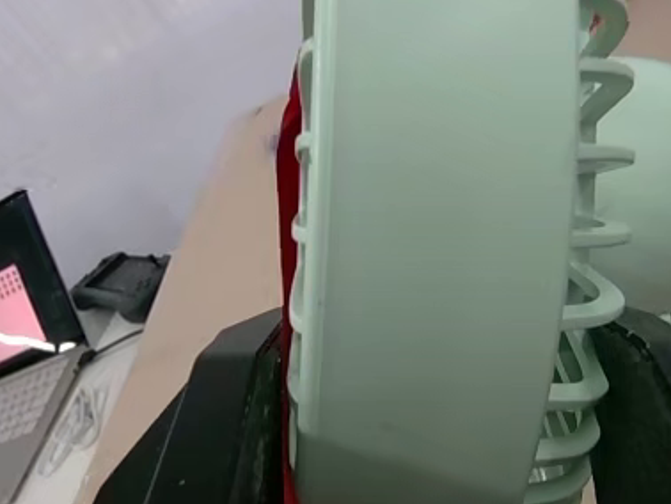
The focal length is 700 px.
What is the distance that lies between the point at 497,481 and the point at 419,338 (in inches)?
0.68

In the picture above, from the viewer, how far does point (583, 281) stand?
74mm

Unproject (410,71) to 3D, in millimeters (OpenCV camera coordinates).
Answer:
(7, -16, 62)

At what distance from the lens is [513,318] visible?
6.2 cm

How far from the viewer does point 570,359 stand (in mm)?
77

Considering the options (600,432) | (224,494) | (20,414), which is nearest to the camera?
(224,494)

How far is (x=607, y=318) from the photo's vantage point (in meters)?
0.071

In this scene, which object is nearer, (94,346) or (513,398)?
(513,398)

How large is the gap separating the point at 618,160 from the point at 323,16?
0.034 m

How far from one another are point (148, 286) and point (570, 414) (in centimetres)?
75.2

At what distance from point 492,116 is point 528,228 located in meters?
0.010

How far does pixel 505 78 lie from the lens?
6.2 centimetres

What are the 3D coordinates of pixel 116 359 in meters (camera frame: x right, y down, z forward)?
(-0.245, 0.121, 0.805)

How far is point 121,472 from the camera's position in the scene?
0.064m

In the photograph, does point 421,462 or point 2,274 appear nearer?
point 421,462

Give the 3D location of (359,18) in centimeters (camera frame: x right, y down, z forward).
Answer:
(0.2, -2.1, 6.3)

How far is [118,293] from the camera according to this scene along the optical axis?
2.714ft

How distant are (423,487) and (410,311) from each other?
0.018 metres

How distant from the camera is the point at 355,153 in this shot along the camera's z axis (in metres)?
0.062

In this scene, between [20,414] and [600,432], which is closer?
[600,432]

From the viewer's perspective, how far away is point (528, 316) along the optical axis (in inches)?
2.43

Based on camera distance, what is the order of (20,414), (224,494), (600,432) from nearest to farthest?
(224,494) → (600,432) → (20,414)
